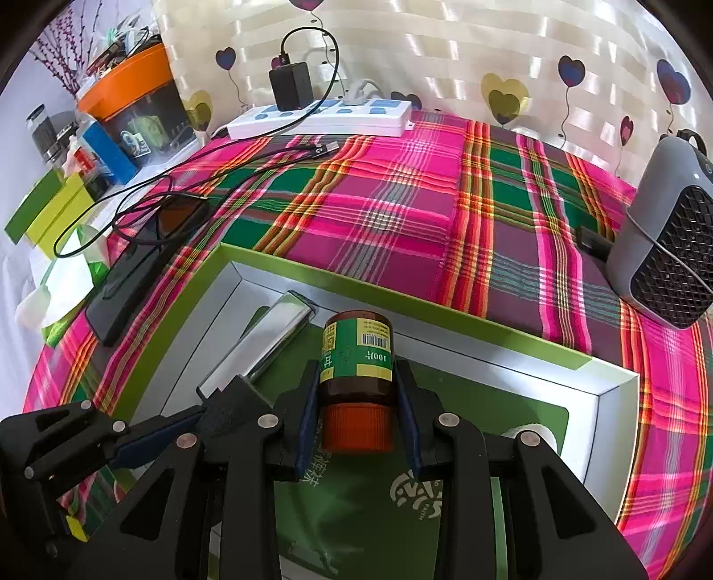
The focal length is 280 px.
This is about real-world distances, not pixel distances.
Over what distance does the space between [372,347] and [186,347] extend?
0.364 feet

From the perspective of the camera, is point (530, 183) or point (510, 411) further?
point (530, 183)

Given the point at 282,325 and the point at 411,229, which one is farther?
the point at 411,229

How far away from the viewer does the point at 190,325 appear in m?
0.137

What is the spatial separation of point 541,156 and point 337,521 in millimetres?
386

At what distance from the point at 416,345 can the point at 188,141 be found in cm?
50.7

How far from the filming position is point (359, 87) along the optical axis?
26.8 centimetres

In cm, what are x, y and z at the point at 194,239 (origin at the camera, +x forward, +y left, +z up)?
(20.4, 13.7, 5.2)

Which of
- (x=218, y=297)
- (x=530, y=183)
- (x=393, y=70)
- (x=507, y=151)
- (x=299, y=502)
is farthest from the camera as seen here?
(x=393, y=70)

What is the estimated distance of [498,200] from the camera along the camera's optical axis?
19.5cm

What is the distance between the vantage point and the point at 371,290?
117 millimetres

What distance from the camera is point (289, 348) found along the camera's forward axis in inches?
5.53

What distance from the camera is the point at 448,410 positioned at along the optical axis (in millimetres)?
114

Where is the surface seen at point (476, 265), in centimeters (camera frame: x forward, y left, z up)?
(16.0, -7.7, 2.1)

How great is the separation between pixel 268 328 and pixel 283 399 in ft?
0.178

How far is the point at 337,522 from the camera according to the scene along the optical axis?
0.092m

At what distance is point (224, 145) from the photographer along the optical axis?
315 millimetres

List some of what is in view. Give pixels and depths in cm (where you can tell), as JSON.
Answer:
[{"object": "silver bar", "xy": [268, 344], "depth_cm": 13.3}, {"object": "grey heater", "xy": [669, 246]}, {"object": "white power strip", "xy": [325, 116], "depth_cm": 26.9}, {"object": "brown pill bottle", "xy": [357, 357], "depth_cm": 10.1}, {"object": "orange bin", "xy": [129, 80]}, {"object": "black phone", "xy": [143, 277], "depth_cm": 17.7}]
